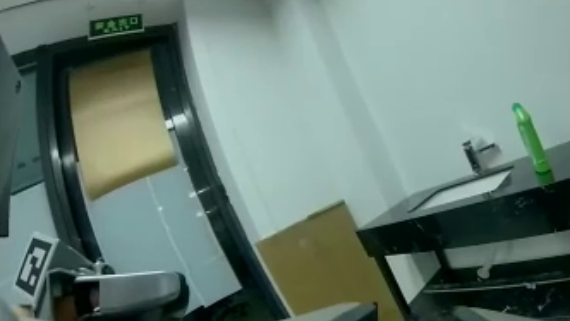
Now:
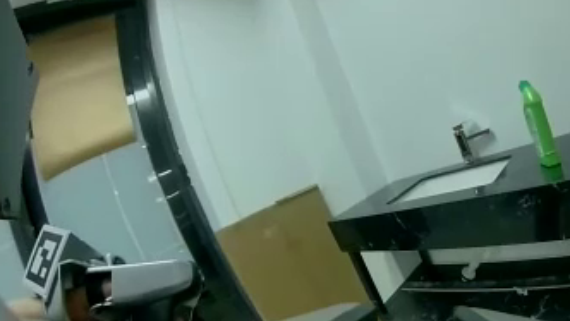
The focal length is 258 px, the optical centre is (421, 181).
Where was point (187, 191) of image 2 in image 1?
[226, 207]
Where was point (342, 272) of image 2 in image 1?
[367, 275]
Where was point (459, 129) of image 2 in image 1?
[468, 145]
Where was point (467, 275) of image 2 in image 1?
[482, 275]
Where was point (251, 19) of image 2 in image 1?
[276, 52]
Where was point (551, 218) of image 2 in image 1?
[544, 216]
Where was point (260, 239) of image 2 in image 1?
[295, 249]
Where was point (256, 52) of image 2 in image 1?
[283, 82]
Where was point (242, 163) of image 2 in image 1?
[277, 182]
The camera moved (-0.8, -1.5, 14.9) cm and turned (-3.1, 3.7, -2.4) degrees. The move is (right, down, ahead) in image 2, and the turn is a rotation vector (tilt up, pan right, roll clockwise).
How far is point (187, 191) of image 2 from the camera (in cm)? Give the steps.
Match in image 1: (226, 207)
Lens distortion: too large to triangulate
Estimated depth ≈ 108.8 cm
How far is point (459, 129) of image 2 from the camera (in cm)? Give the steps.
Match in image 1: (468, 145)
Lens distortion: small
Without the rotation = (468, 145) rotated by (3.1, -3.7, 2.4) degrees = (453, 133)
Disparity in x = 453 − 459 = -6 px, too small to triangulate
Estimated depth ≈ 106.6 cm
